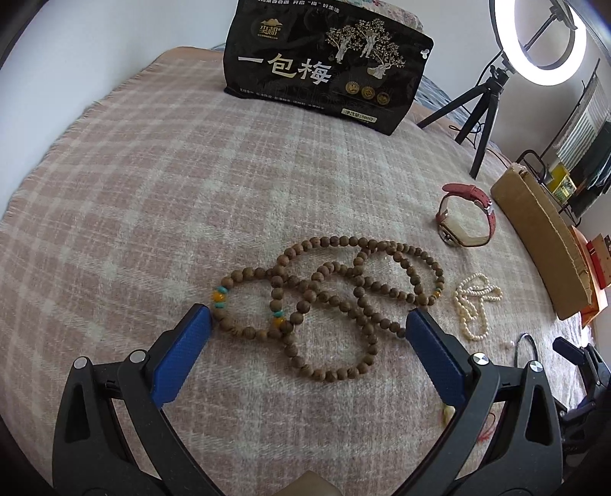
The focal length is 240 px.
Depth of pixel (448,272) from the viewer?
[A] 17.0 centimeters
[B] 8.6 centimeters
A
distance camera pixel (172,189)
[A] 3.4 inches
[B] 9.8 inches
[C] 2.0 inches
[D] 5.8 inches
D
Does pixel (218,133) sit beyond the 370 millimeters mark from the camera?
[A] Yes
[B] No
B
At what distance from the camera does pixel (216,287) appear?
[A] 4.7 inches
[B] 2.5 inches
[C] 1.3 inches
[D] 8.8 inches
A
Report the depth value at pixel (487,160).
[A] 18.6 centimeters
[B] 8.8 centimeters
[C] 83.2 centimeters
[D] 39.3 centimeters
D
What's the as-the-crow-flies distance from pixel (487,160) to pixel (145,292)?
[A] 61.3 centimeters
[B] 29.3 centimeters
A
